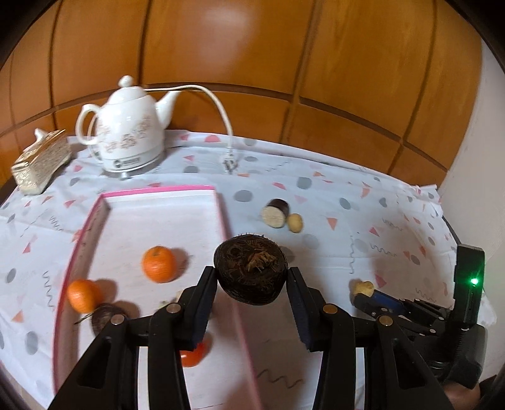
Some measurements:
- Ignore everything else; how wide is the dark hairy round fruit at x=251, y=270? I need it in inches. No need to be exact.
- 2 inches
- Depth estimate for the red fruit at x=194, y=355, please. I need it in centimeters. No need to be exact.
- That's 13 centimeters.
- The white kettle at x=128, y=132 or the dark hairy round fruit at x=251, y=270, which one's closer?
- The dark hairy round fruit sits closer.
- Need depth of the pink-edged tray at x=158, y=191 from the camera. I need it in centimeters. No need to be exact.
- Roughly 26 centimeters from the viewpoint.
